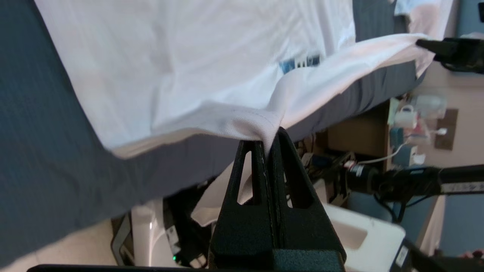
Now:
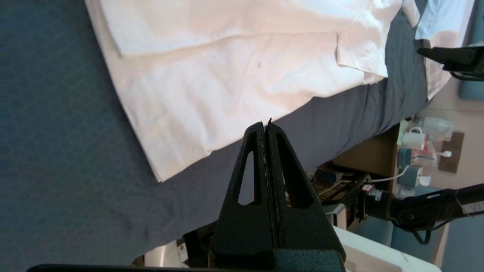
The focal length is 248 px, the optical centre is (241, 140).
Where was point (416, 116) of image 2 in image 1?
[408, 94]
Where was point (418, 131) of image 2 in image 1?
[409, 110]
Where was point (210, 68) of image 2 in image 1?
[145, 39]
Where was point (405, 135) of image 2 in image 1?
[397, 115]
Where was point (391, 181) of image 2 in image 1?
[385, 161]
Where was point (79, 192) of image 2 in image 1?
[17, 148]
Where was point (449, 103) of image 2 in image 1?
[441, 79]
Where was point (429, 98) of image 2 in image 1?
[418, 75]
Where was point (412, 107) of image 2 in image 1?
[398, 85]
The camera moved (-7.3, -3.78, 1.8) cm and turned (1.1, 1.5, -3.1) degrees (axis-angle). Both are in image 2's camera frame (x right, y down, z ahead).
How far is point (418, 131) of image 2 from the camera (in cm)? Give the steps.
Same point in image 1: (409, 110)
Lens distortion: small
Without the rotation = (409, 110) rotated by (-1.1, -1.5, 3.1) degrees = (401, 124)
Parallax in x = 401 − 418 = -17 px
Pixels from centre = 401 − 241 = 160 px
Depth = (focal length × move right − pixels from centre × move ahead) ÷ parallax = (248 × (-7.3) − 160 × 1.8) ÷ (-17) = (-1810.4 − 288) ÷ (-17) = -2098.4 ÷ (-17) = 123.4 cm
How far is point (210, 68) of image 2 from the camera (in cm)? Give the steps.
Same point in image 1: (145, 39)
Lens distortion: small
Without the rotation = (145, 39) rotated by (-1.1, -1.5, 3.1) degrees = (144, 38)
Parallax in x = 144 − 210 = -66 px
Pixels from centre = 144 − 241 = -97 px
Depth = (focal length × move right − pixels from centre × move ahead) ÷ parallax = (248 × (-7.3) − (-97) × 1.8) ÷ (-66) = (-1810.4 − (-174.6)) ÷ (-66) = -1635.8 ÷ (-66) = 24.8 cm
